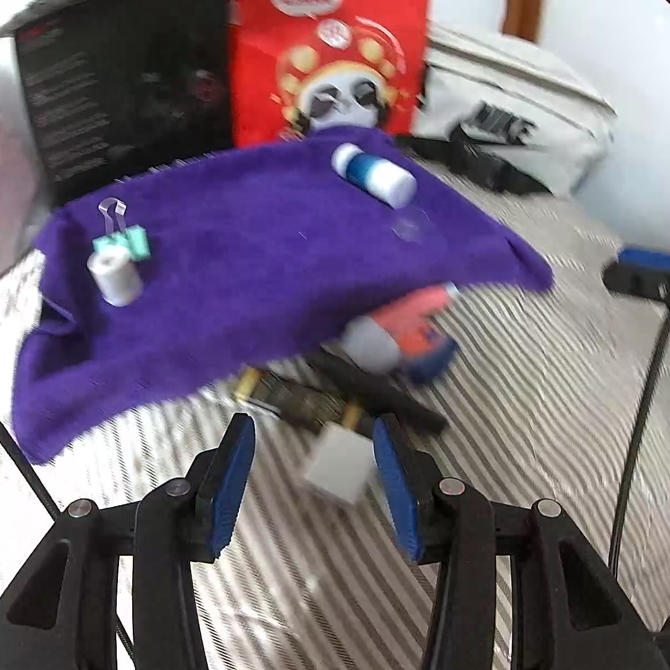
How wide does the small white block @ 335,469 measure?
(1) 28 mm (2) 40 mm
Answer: (1) 28 mm
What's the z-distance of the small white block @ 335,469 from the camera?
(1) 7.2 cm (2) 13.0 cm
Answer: (2) 13.0 cm
